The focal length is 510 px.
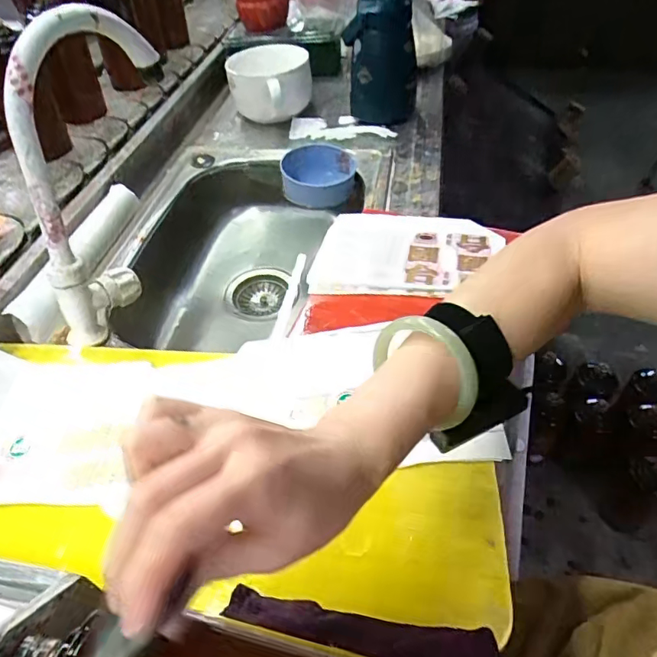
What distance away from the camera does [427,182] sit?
72.8cm

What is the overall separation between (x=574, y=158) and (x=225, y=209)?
194.2 cm

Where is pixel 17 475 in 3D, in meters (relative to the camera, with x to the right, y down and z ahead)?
(-0.262, 0.124, 0.428)

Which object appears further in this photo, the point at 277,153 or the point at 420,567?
the point at 277,153

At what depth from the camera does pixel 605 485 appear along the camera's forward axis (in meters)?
0.992

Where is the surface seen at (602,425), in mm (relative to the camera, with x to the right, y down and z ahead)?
(530, 188, 980)

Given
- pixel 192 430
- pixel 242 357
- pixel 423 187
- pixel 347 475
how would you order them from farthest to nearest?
pixel 423 187 > pixel 242 357 > pixel 347 475 > pixel 192 430

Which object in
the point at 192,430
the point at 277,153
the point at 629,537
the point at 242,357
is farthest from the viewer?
the point at 629,537

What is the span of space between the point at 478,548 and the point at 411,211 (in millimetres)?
449

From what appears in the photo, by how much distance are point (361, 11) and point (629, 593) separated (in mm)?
815

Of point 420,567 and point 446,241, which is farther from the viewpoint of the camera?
point 446,241

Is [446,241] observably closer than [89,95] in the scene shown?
Yes

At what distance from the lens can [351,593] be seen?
346 mm

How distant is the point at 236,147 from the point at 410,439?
68.6 centimetres

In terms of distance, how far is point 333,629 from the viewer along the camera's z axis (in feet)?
0.973

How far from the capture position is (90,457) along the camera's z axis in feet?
1.427

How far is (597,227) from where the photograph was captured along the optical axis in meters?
0.319

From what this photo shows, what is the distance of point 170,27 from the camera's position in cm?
106.9

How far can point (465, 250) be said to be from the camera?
59.7 centimetres

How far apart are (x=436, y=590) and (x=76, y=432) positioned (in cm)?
33.0

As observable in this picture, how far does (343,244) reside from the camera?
2.016ft

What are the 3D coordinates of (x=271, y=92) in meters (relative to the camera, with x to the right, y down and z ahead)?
(-0.094, -0.391, 0.837)

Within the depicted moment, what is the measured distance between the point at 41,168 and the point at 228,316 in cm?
30.3
